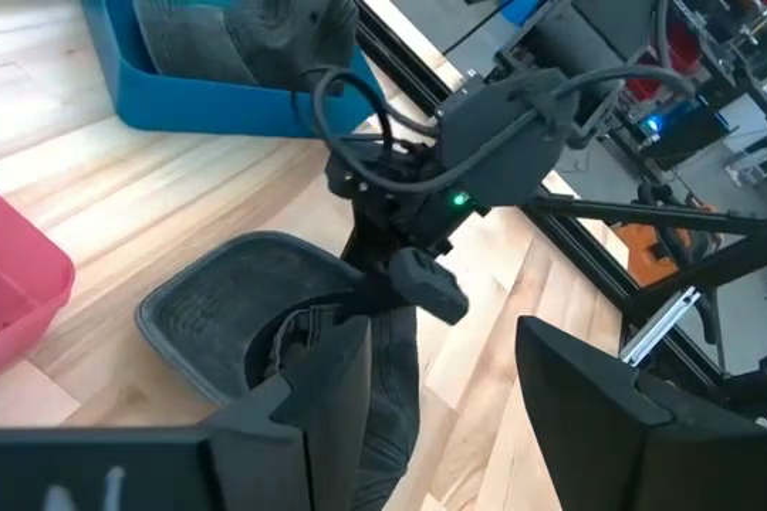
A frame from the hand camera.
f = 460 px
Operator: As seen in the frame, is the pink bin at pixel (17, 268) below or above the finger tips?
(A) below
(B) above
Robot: B
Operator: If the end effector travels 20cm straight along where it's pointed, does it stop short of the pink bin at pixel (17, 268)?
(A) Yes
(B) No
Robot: B
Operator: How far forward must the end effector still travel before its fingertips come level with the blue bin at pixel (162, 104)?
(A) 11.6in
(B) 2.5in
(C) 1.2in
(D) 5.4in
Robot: A
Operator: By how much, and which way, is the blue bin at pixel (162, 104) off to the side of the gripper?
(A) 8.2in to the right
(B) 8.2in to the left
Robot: B
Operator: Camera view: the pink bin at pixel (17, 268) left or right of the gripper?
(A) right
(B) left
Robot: B
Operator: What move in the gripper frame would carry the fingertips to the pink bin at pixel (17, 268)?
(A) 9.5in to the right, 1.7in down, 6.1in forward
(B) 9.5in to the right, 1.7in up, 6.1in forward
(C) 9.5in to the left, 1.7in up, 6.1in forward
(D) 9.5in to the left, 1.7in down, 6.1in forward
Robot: D
